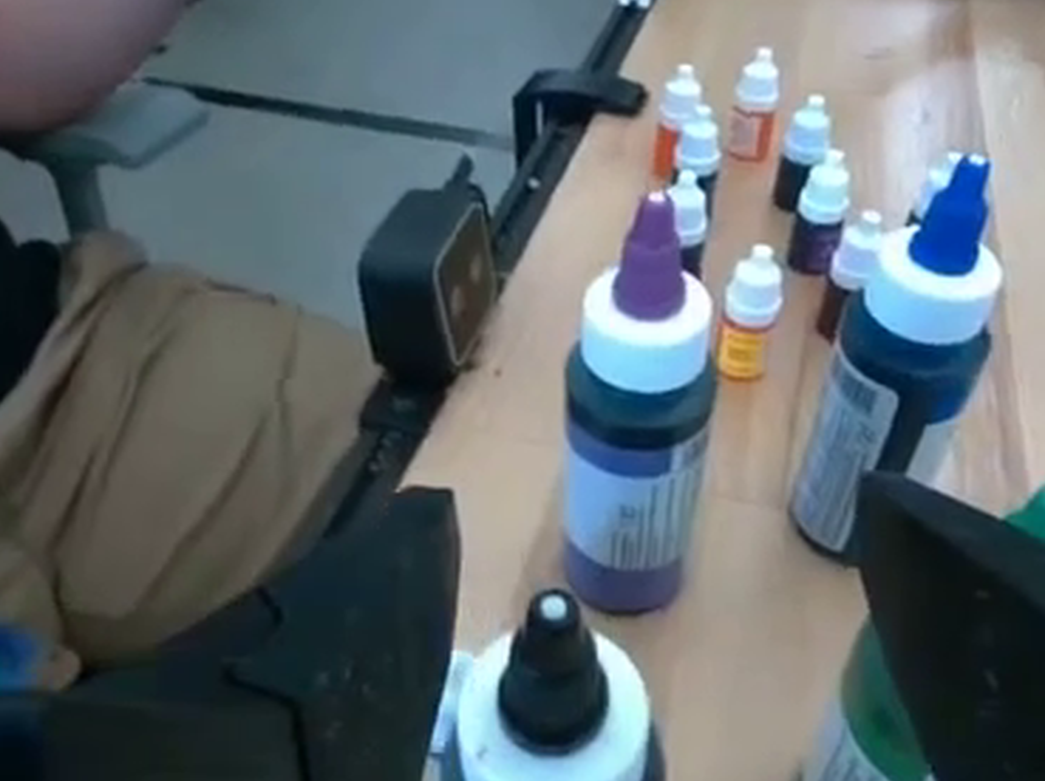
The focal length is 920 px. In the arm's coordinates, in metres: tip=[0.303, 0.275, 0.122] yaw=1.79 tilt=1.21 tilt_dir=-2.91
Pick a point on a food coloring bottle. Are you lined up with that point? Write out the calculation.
Food coloring bottle: pixel (553, 771)
Going straight down, the gripper lands at: (652, 680)
Offset right in the image ≈ -0.014 m
Offset up in the image ≈ -0.012 m
Image right, in the arm's axes = (cos(yaw), sin(yaw)) = (cos(1.79), sin(1.79)) = (-0.217, 0.976)
Image up, in the arm's axes = (-sin(yaw), cos(yaw)) = (-0.976, -0.217)
Move = offset right × image right + offset up × image up = -0.014 × (-0.217, 0.976) + (-0.012) × (-0.976, -0.217) = (0.015, -0.011) m
Target = tip + move = (0.303, 0.275) + (0.015, -0.011) = (0.318, 0.264) m
Length of the move = √(0.015² + (-0.011)²) = 0.019 m
Lined up (within 0.02 m)? 0.019 < 0.02, so yes
